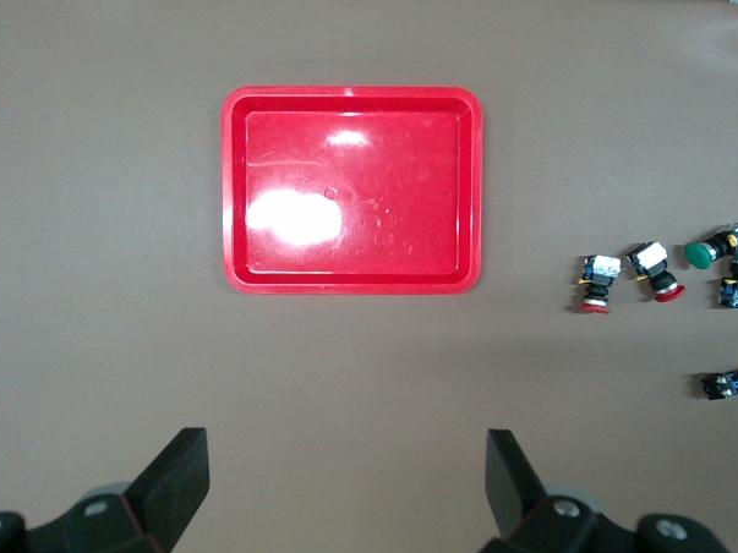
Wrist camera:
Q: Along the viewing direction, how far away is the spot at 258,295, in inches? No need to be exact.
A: Roughly 25 in.
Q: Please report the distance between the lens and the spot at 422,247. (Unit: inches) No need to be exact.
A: Roughly 25 in.
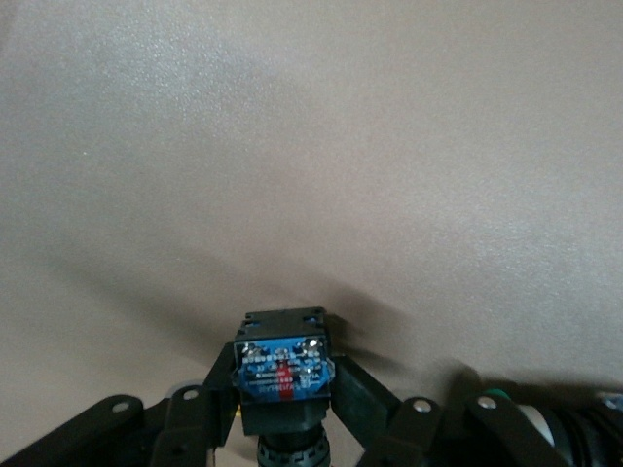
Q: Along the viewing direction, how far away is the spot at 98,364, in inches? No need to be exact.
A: Roughly 7 in.
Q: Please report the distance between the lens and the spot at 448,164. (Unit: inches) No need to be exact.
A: Roughly 6 in.
